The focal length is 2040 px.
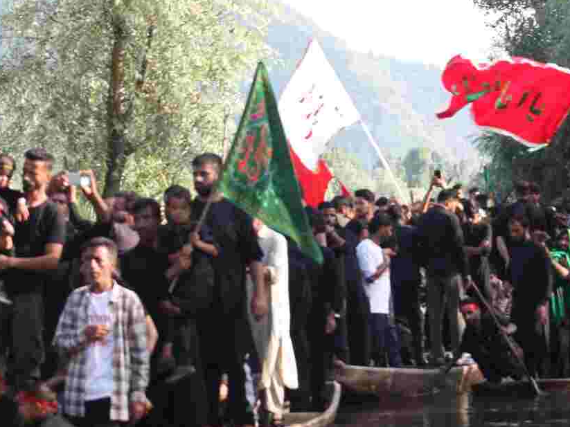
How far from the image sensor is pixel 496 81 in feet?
86.0

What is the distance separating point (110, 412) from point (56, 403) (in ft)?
1.87

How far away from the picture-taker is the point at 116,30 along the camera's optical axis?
38135 millimetres

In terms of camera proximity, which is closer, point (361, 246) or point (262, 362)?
point (262, 362)

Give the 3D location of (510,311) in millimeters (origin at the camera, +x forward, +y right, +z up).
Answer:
(23481, 2595, -1134)

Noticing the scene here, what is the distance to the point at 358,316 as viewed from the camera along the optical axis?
21033 mm

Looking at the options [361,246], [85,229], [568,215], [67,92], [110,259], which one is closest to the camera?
[110,259]

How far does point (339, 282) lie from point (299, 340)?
145 cm

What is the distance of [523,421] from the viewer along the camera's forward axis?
18619 mm

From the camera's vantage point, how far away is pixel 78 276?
544 inches

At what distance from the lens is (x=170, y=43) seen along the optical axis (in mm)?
37928

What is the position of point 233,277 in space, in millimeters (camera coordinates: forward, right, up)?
(14455, -361, -455)

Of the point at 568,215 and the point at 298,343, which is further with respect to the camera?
the point at 568,215

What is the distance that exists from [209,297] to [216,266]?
22.2 inches

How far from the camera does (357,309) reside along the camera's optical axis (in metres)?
20.9

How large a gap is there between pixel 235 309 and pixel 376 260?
682 centimetres

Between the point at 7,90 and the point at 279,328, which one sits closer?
the point at 279,328

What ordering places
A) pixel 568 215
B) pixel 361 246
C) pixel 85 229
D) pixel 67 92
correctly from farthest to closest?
pixel 67 92 → pixel 568 215 → pixel 361 246 → pixel 85 229

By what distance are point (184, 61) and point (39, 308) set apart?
2349 cm

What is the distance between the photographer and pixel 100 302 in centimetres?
1208

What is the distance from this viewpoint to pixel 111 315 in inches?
474

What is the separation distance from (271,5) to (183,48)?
108 inches

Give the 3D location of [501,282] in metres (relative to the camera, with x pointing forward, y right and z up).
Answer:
(25.84, 2.75, -0.88)
